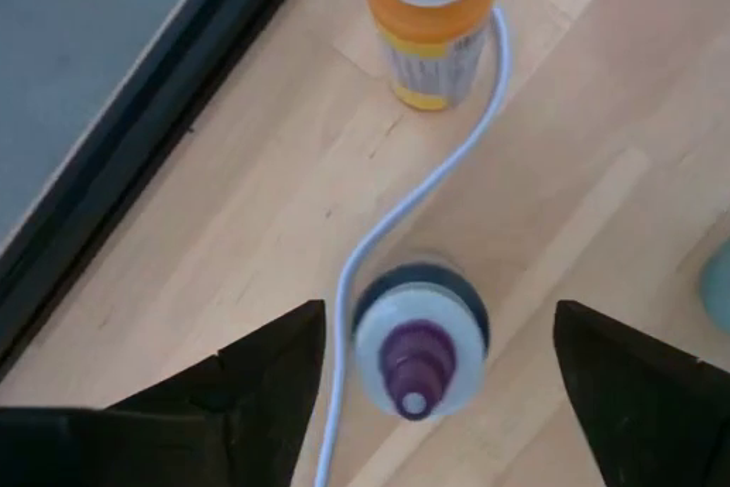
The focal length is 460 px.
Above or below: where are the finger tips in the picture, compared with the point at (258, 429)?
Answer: Above
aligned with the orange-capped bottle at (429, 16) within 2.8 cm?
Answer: No
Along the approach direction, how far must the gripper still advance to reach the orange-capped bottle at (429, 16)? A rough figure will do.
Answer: Approximately 2 cm
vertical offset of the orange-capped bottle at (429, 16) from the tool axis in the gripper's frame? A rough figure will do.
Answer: Up by 7 cm
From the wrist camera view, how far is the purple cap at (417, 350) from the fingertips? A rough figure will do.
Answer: Approximately 3 cm
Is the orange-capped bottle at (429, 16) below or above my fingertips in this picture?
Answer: Above
